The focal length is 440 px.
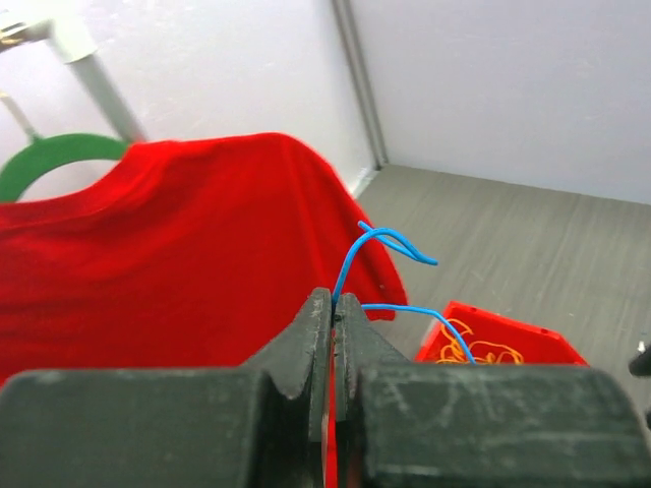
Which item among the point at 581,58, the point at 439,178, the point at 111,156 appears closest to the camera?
the point at 111,156

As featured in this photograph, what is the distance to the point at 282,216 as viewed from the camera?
451mm

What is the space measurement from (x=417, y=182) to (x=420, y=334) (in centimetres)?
37.8

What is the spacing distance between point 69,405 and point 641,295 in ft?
2.365

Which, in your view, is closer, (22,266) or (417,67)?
(22,266)

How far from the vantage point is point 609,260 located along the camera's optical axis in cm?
64.2

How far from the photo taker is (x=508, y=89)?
73.2 centimetres

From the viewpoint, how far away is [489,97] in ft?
2.495

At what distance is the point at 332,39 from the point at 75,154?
600 mm

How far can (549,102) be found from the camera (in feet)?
2.311

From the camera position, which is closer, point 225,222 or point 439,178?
point 225,222

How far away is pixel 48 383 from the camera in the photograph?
0.114 ft

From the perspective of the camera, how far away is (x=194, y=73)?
0.624m

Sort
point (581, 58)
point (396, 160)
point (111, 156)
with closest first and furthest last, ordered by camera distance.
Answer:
point (111, 156), point (581, 58), point (396, 160)

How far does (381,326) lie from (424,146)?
426 mm

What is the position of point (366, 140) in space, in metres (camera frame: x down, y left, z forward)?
(-0.229, -0.092, 0.975)

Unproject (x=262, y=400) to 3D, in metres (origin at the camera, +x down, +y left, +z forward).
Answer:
(0.014, 0.006, 0.039)

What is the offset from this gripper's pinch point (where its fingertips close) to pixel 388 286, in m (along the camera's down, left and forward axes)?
(0.035, -0.078, 0.407)

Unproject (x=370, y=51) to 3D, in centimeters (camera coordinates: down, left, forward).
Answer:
(-36.9, -8.7, 84.0)

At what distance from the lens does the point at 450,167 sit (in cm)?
91.6

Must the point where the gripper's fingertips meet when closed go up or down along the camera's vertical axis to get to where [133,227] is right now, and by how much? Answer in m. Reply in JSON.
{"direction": "up", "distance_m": 0.034}

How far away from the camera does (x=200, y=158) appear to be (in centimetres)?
39.4

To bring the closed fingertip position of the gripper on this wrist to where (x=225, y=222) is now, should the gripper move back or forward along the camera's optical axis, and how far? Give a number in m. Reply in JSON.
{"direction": "forward", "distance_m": 0.286}

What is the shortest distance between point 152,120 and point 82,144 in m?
0.259

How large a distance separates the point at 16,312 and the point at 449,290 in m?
0.560

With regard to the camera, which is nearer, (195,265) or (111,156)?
(111,156)

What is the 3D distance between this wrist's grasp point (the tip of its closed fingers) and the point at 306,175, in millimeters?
307
